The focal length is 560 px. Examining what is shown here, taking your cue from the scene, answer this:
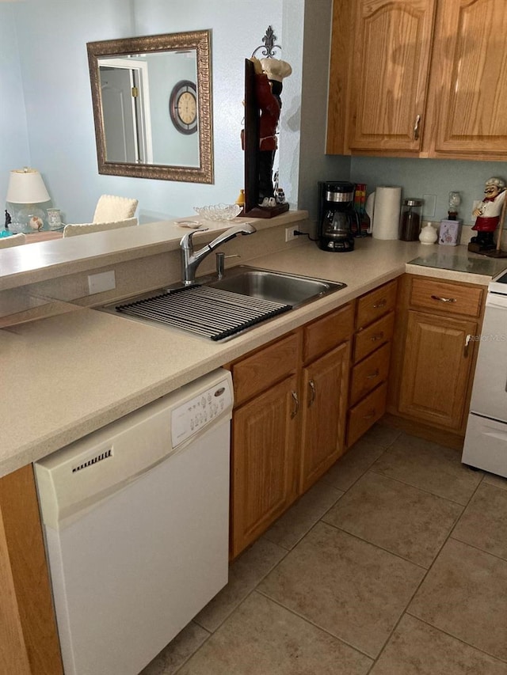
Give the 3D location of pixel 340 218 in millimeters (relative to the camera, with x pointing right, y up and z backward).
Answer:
(432, 596, -2799)

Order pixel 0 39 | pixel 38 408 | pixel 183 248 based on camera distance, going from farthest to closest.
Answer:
pixel 0 39
pixel 183 248
pixel 38 408

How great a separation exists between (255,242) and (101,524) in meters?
1.67

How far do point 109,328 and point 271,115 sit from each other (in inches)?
53.3

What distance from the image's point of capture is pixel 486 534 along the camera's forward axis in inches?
86.4

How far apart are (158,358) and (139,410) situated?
7.6 inches

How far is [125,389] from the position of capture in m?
1.32

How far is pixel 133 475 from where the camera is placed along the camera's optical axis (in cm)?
129

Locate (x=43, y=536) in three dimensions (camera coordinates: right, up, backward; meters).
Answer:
(-0.45, -0.42, -1.19)

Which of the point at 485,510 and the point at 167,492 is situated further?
the point at 485,510

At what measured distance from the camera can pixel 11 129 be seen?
17.2 ft

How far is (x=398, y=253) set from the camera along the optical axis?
2826mm

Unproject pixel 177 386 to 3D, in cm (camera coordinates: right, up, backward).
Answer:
(-19, -12, -142)

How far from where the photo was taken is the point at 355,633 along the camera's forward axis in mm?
1756

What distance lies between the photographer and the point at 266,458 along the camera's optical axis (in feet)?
6.32

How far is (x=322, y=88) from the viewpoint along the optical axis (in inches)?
113

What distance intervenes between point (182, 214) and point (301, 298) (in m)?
2.39

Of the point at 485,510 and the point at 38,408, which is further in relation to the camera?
the point at 485,510

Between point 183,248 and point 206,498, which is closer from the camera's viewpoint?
point 206,498

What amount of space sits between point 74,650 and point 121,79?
420 centimetres

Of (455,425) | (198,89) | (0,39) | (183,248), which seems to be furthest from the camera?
(0,39)

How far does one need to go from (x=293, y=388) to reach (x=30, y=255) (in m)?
1.01

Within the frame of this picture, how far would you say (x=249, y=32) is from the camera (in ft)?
12.2
